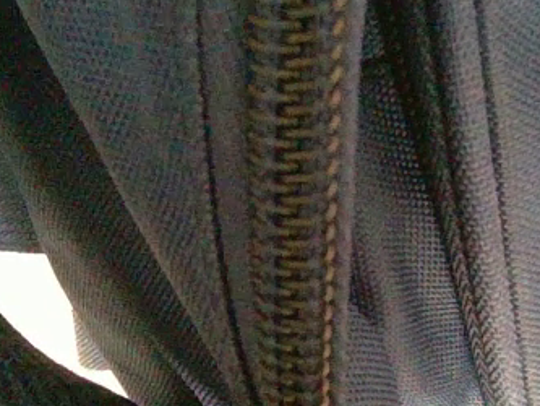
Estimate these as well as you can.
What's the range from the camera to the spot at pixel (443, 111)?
7.1 cm
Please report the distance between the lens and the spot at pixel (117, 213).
8.8 cm
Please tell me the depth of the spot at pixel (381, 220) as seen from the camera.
8.1 cm
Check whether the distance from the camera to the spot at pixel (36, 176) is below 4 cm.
nope
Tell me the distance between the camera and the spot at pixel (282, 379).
6.8 cm
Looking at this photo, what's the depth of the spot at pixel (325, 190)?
6.1 cm
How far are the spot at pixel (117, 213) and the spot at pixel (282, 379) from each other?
3.4 cm
